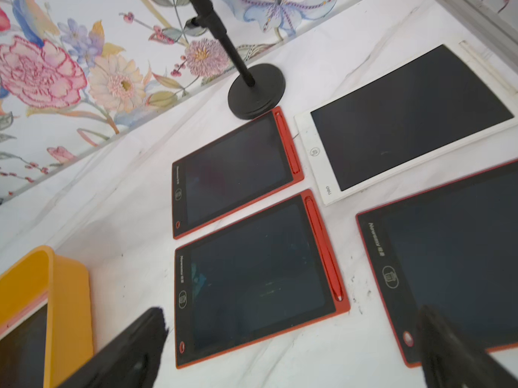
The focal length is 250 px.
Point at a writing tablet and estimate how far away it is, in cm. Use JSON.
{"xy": [246, 165], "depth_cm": 40.0}
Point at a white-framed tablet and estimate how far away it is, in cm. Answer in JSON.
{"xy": [364, 134], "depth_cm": 34.7}
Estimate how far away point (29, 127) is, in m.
0.56
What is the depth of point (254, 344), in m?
0.29
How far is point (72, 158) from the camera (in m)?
0.65
